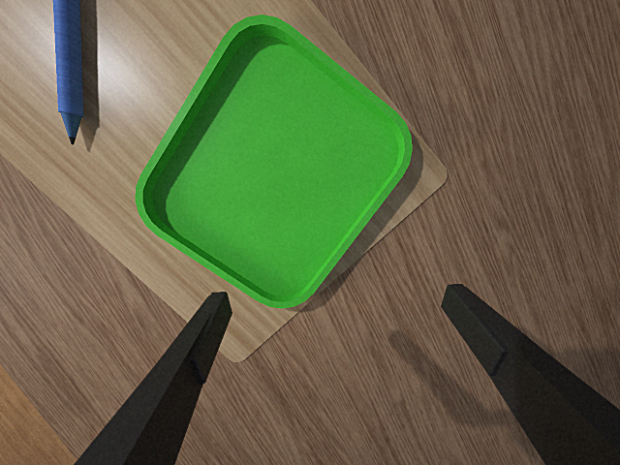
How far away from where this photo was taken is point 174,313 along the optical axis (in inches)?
9.09

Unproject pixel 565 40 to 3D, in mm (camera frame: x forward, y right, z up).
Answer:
(198, 222, 167)

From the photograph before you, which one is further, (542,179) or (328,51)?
(542,179)

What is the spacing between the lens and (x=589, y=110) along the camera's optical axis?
0.681 feet

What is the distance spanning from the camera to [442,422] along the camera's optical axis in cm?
25.6

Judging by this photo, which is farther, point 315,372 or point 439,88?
point 315,372

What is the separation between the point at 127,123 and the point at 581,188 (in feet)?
1.396

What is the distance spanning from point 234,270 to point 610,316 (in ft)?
1.288

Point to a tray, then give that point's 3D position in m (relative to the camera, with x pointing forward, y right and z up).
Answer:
(272, 164), at (0.206, -0.034, 0.062)

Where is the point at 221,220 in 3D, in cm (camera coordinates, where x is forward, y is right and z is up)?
(21.3, -8.3, 1.1)

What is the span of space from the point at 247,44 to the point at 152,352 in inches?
12.08

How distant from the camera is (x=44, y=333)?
9.13 inches

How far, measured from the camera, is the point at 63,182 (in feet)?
0.683

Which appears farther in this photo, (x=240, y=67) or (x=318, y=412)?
(x=318, y=412)

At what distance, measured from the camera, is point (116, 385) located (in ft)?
0.795

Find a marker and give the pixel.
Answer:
[69, 64]

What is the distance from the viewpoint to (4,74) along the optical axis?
0.194m

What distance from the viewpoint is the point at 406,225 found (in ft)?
0.725

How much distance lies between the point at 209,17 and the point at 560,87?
1.024 ft
